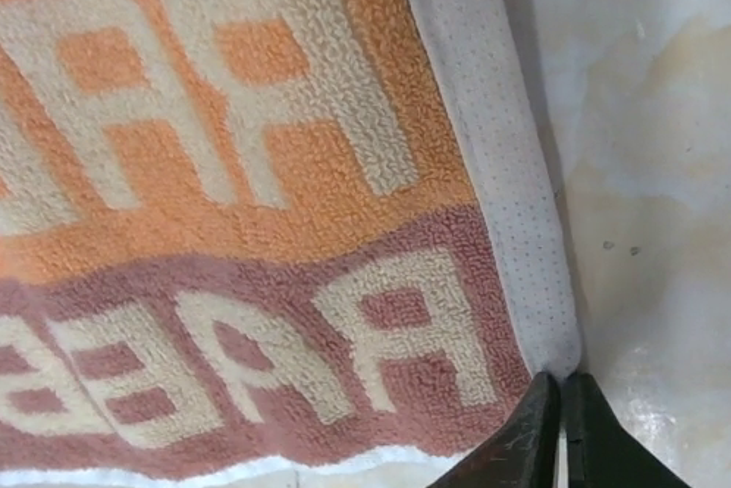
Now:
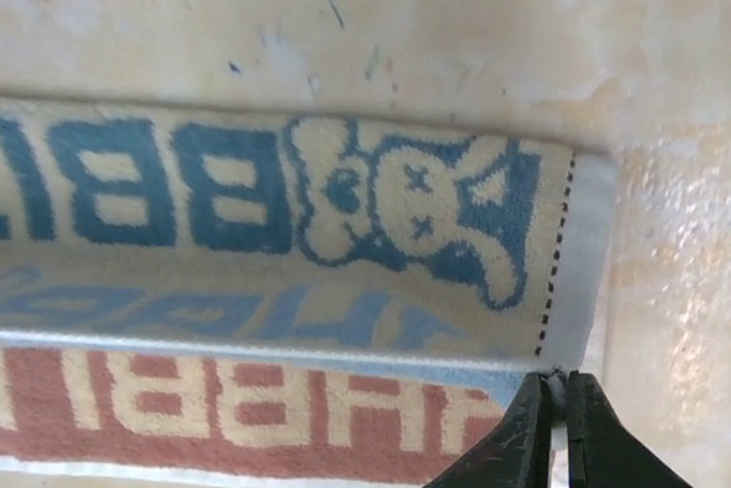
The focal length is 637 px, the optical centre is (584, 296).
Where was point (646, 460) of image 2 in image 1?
on the gripper
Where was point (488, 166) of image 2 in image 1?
out of view
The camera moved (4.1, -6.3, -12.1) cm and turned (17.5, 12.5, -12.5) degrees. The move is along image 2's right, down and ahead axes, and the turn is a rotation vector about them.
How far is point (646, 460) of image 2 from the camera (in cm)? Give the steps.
In image 1: it moves with the camera, so can't triangulate
Depth by eye ≈ 9.2 cm
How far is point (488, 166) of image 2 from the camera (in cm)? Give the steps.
In image 1: out of view, so can't triangulate
Depth by eye ≈ 20.3 cm
